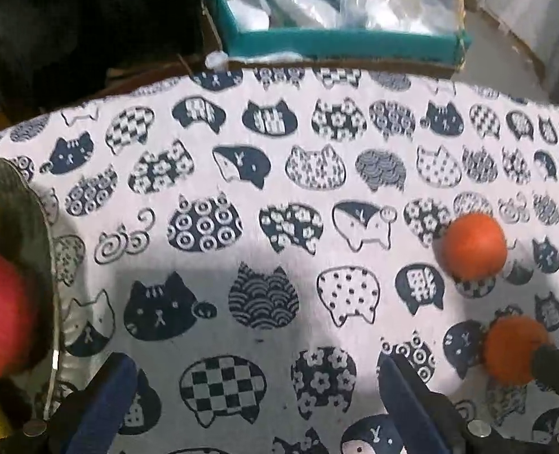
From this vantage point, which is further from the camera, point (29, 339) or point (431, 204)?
point (431, 204)

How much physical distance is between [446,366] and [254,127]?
0.200 meters

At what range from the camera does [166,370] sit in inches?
5.84

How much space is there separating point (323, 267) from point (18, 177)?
186mm

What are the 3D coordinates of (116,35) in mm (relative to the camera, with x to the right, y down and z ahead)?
(-277, -348, 494)

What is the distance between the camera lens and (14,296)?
128 mm

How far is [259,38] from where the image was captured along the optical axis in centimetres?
34.3

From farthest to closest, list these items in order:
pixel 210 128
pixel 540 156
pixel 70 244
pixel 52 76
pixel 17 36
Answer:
pixel 52 76 → pixel 17 36 → pixel 540 156 → pixel 210 128 → pixel 70 244

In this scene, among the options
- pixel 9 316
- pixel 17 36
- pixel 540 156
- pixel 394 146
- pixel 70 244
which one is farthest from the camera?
pixel 17 36

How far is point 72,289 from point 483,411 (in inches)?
10.43

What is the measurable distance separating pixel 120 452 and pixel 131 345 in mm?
57

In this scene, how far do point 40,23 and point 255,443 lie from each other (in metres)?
0.502

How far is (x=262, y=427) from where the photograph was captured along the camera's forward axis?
139mm

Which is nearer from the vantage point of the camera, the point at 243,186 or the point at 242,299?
the point at 242,299

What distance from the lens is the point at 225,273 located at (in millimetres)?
174

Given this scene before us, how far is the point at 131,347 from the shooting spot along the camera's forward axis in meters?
0.153

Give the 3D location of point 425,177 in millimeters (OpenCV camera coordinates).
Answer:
(110, -39, 244)

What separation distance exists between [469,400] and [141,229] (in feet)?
0.732

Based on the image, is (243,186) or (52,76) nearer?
(243,186)

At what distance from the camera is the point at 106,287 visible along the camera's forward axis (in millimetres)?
171

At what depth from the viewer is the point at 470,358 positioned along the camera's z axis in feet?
0.610

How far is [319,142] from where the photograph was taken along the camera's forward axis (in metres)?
0.239

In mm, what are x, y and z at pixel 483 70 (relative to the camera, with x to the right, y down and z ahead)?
(759, -596, 1031)
